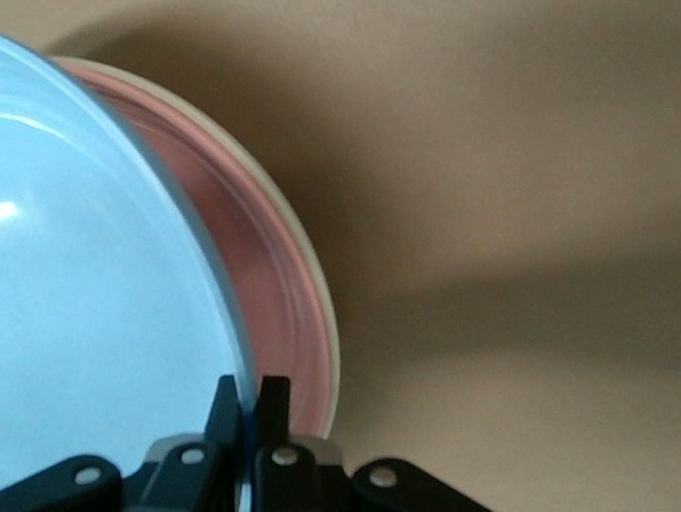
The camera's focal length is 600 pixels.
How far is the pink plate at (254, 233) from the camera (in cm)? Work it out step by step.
Real size ~ 11.5 cm
Opposite edges: (136, 76), (338, 391)
Size in pixels = sqrt((338 - 136)**2 + (391 - 76)**2) = 374 px
Distance from the camera = focal length * real size / size in pixels = 600 * 11.5 / 374 = 18.4 cm
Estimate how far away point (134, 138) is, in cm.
13.9
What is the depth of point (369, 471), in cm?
11.1
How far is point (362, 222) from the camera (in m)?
0.207
